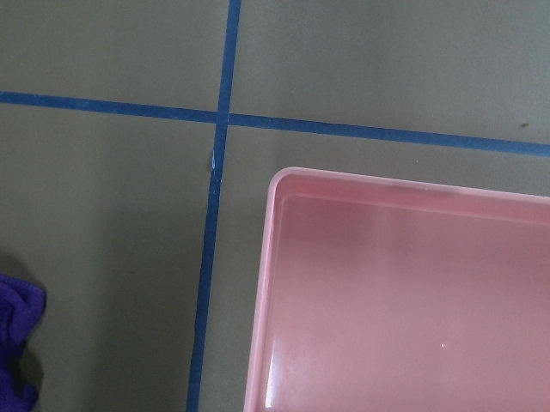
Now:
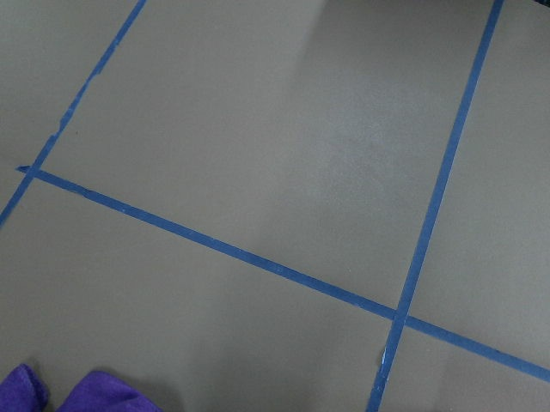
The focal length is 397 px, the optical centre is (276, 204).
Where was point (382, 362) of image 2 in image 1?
[213, 167]
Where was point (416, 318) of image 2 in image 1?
[238, 113]
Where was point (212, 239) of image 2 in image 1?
[3, 92]
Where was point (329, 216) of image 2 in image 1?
[124, 30]
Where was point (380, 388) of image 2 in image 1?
[216, 191]
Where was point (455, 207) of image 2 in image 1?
out of view
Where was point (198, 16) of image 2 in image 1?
out of view
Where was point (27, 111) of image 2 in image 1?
out of view
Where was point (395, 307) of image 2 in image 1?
[216, 109]
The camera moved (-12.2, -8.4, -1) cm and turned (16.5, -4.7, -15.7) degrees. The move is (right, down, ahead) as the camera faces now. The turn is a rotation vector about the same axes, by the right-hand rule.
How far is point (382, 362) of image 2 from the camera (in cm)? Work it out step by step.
Match in image 1: (213, 167)
Lens distortion: small
Corrected for the turn = (213, 167) rotated by (-16.5, 4.7, 15.7) degrees = (242, 269)
Shift in x = 242 − 382 = -140 px
Pixels from centre = 242 − 276 = -34 px
Depth = (focal length × move right − pixels from centre × move ahead) ÷ shift = (397 × (-12.2) − (-34) × (-1)) ÷ (-140) = (-4843.4 − 34) ÷ (-140) = -4877.4 ÷ (-140) = 34.8 cm
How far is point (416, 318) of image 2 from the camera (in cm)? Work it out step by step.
Match in image 1: (238, 113)
Lens distortion: small
Corrected for the turn = (238, 113) rotated by (-16.5, 4.7, 15.7) degrees = (281, 225)
Shift in x = 281 − 416 = -135 px
Pixels from centre = 281 − 276 = 5 px
Depth = (focal length × move right − pixels from centre × move ahead) ÷ shift = (397 × (-12.2) − 5 × (-1)) ÷ (-135) = (-4843.4 − (-5)) ÷ (-135) = -4838.4 ÷ (-135) = 35.8 cm
